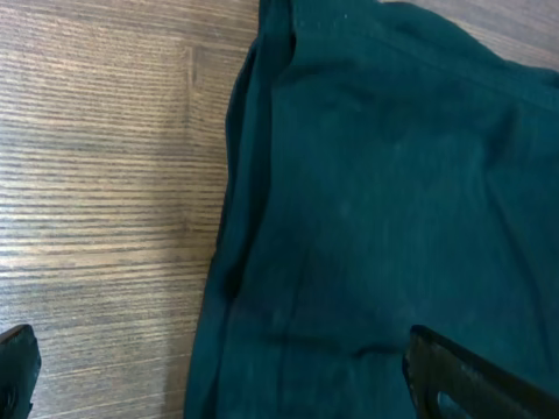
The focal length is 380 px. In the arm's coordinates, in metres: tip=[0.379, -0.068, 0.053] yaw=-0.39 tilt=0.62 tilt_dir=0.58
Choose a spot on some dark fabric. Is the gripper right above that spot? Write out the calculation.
Dark fabric: at (408, 219)
Spot straight below the gripper: (160, 297)
Error right in the image ≈ 0.139 m
Error up in the image ≈ 0.035 m
Image right, in the arm's axes = (cos(yaw), sin(yaw)) = (cos(-0.39), sin(-0.39)) = (0.925, -0.380)
Image up, in the arm's axes = (-sin(yaw), cos(yaw)) = (0.380, 0.925)
Move = error right * image right + error up * image up = 0.139 * (0.925, -0.380) + 0.035 * (0.380, 0.925) = (0.142, -0.020) m
New position = tip + move = (0.379, -0.068) + (0.142, -0.020) = (0.521, -0.088) m
Distance to move = sqrt(0.142^2 + (-0.020)^2) = 0.143 m
Lined up (within 0.02 m)? 0.143 >= 0.02, so no
